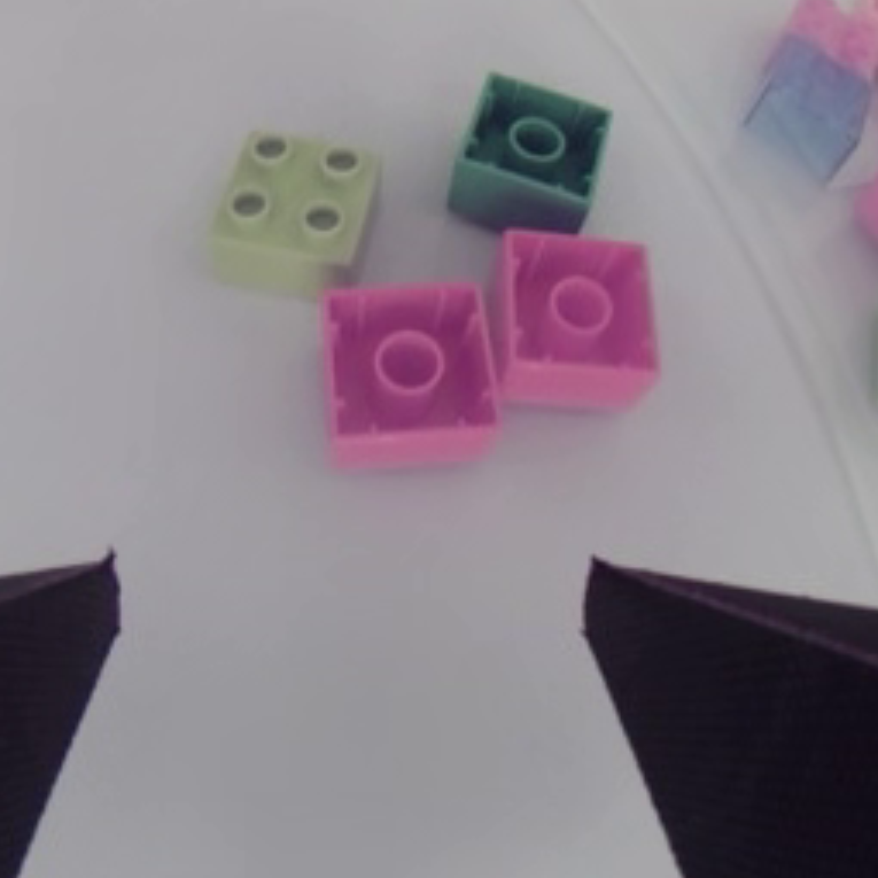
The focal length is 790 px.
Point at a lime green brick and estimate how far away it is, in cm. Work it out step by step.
Position in the image: (290, 228)
Edge pixels: (223, 202), (361, 230)
Size in the image = √((361 − 223)² + (230 − 202)²) = 141 px
Physical size ≈ 3.0 cm
Depth = focal length × physical size ÷ size in the image = 790 × 3.0 ÷ 141 = 16.8 cm
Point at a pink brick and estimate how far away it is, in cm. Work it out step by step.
Position in the image: (411, 401)
Edge pixels: (405, 286), (415, 462)
Size in the image = √((415 − 405)² + (462 − 286)²) = 176 px
Physical size ≈ 3.4 cm
Depth = focal length × physical size ÷ size in the image = 790 × 3.4 ÷ 176 = 15.3 cm
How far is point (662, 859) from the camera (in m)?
0.13
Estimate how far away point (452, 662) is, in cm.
14.5
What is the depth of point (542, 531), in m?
0.16
